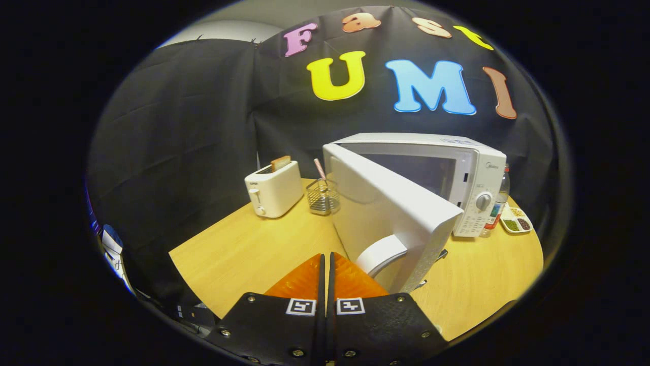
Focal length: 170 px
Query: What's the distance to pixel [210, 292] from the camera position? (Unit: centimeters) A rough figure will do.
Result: Pixel [210, 292] has a depth from the camera of 22 centimeters.
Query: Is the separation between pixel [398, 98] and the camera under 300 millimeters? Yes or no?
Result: No.
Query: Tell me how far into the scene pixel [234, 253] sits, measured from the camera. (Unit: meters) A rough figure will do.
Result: The camera is separated from pixel [234, 253] by 0.37 meters.
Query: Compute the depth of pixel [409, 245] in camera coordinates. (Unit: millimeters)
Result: The z-distance from the camera to pixel [409, 245] is 104 millimeters.
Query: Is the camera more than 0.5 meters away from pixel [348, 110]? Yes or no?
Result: Yes.
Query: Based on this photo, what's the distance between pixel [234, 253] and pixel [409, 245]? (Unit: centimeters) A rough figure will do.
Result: The vector from pixel [234, 253] to pixel [409, 245] has a length of 44 centimeters.
